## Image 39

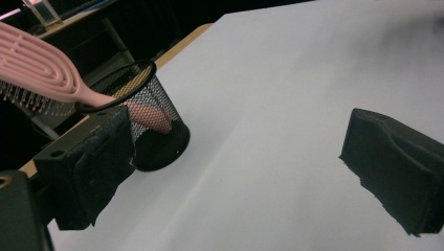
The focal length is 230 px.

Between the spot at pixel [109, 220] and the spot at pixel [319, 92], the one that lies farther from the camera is the spot at pixel [319, 92].
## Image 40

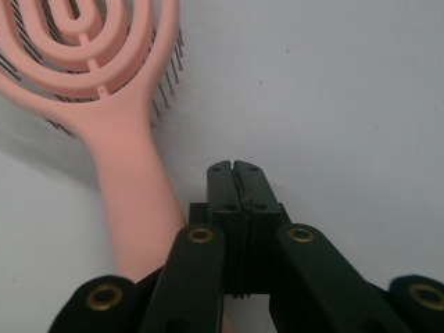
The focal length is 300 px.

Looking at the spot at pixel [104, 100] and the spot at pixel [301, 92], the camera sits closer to the spot at pixel [104, 100].
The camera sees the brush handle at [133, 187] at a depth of 0.092 metres.
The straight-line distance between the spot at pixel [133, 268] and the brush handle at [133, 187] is 0.027 metres.
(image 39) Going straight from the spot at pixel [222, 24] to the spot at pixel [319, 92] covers 0.390 metres.
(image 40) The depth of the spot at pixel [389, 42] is 0.165 metres.
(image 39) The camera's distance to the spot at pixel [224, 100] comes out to 0.322 metres.
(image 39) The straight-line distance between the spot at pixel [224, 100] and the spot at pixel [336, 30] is 0.227 metres.
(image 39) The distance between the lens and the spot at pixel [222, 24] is 0.575 metres.
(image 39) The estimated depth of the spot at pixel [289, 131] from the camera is 0.242 metres.
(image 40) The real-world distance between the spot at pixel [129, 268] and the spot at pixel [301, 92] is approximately 0.111 metres.
